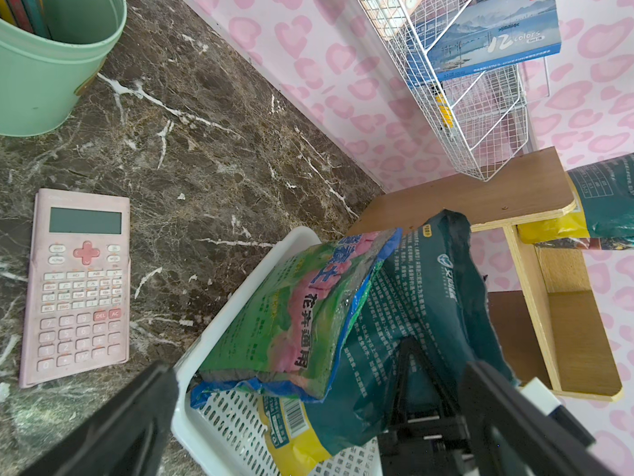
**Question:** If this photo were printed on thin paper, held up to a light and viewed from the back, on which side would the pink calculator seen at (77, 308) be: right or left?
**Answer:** Right

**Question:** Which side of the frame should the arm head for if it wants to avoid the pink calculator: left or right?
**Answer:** Right

